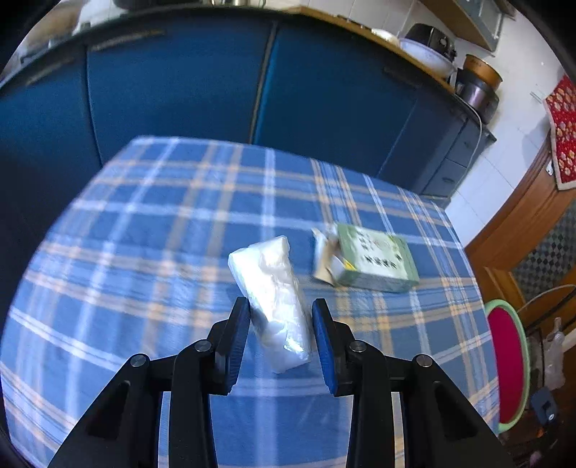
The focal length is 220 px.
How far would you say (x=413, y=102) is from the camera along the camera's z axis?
1.592 feet

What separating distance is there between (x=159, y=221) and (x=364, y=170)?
67.3cm

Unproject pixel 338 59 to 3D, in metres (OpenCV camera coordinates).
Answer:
(0.125, -0.416, 0.355)

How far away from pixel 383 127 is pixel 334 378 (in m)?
0.69

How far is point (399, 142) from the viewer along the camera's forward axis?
2.010 ft

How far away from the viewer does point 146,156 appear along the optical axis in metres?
0.26

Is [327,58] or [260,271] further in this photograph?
[327,58]

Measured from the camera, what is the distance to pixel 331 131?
525 millimetres

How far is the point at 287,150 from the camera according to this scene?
21.14 inches

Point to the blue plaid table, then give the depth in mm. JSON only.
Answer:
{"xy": [143, 252], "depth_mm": 170}

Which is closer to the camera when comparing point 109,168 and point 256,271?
point 256,271

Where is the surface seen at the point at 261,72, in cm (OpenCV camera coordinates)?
(-4.4, -35.6, 35.4)

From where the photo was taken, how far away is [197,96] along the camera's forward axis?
35.3 cm

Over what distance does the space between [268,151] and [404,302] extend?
10.64 inches

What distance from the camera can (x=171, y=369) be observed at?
0.07 m

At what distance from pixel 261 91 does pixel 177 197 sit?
1.098 feet

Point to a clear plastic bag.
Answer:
[270,292]

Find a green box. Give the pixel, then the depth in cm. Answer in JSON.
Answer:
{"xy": [374, 260], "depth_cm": 17.9}

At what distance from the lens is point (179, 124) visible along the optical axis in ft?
1.27

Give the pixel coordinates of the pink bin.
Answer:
(508, 360)

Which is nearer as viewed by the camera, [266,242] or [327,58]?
[266,242]
